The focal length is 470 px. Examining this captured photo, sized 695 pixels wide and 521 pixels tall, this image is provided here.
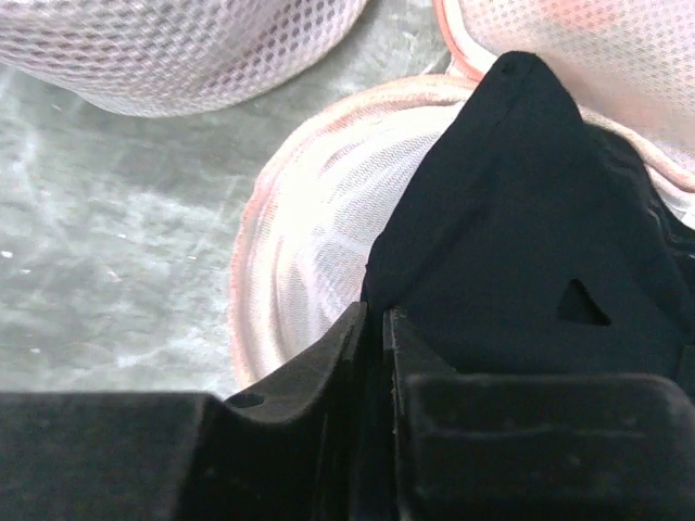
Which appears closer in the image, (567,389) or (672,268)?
(567,389)

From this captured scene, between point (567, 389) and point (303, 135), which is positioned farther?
point (303, 135)

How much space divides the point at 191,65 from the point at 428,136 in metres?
0.08

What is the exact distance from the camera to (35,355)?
0.23m

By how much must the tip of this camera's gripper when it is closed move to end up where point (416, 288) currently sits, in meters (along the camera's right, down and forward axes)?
(0.014, -0.009, 0.006)

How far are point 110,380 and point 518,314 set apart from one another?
0.592 ft

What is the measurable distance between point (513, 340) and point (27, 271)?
0.21 m

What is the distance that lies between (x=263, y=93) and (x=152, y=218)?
2.83 inches

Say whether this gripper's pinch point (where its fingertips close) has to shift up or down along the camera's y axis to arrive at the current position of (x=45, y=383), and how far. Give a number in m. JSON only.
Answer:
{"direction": "down", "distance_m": 0.038}

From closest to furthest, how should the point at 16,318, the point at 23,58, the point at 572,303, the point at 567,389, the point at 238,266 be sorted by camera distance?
the point at 567,389 → the point at 23,58 → the point at 572,303 → the point at 238,266 → the point at 16,318

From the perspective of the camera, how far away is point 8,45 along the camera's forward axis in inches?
5.18

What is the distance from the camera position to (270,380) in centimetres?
8.9

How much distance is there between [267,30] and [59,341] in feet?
0.54

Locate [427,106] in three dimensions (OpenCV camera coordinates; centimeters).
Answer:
(3.0, -5.6, 17.1)

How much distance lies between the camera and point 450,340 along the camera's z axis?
0.505 feet

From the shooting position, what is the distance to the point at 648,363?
6.08 inches

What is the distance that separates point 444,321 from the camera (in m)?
0.15

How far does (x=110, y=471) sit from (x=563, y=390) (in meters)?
0.03

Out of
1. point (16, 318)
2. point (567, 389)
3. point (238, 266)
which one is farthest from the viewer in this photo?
point (16, 318)

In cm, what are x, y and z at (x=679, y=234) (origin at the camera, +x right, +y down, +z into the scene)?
(12.7, -1.0, 16.8)

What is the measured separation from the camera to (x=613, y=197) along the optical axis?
15.8cm

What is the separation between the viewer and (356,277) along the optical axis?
0.19 metres

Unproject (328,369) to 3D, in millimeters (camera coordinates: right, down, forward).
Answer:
(-3, 21, 91)

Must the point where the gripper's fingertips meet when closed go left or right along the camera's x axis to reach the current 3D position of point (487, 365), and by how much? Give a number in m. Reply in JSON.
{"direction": "right", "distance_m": 0.037}

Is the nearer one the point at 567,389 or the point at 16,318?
the point at 567,389

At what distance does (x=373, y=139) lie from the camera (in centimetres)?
17.2

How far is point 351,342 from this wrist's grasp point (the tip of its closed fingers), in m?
0.04
